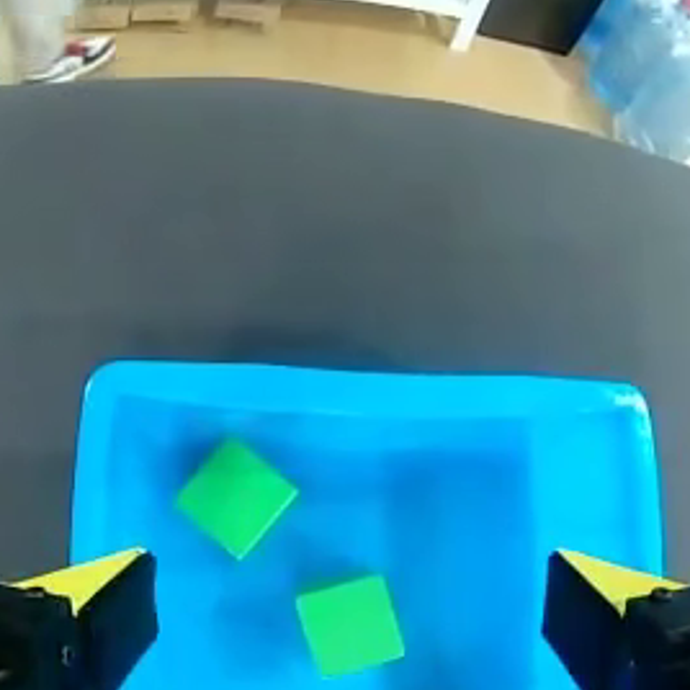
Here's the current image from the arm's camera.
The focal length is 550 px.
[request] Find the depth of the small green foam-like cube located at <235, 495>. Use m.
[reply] ~0.168 meters
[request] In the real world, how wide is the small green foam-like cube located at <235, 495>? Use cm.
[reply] ~3.0 centimeters
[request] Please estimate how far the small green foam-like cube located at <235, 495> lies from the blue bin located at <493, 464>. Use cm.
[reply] ~10.2 centimeters
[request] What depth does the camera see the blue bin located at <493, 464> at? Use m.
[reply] ~0.212 meters
